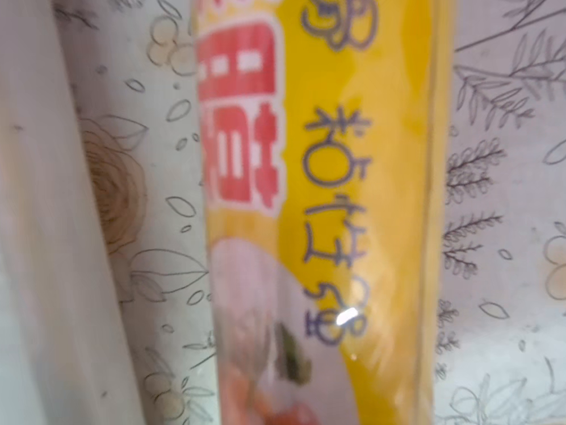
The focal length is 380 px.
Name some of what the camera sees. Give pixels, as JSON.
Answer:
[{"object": "yellow plastic wrap roll", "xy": [325, 262]}]

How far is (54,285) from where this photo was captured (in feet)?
0.32

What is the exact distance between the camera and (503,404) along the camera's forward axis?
119 mm

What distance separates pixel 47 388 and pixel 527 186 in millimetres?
141

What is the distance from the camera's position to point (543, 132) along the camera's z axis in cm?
11.2

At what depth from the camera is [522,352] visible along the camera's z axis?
0.385 feet

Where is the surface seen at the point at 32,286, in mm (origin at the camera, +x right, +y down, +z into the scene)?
(-58, 16, 94)

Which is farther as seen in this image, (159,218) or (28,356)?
(159,218)

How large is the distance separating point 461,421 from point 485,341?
0.03 meters

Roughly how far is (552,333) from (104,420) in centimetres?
13.7

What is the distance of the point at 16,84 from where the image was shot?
3.77 inches

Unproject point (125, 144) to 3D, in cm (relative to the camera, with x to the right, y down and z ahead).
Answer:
(-4.9, -1.9, 12.8)

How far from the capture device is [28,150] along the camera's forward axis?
96 millimetres

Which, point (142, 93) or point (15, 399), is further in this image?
point (142, 93)

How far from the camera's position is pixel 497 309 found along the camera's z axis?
11.8cm

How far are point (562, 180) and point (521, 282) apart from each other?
0.03 meters

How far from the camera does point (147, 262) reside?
131mm
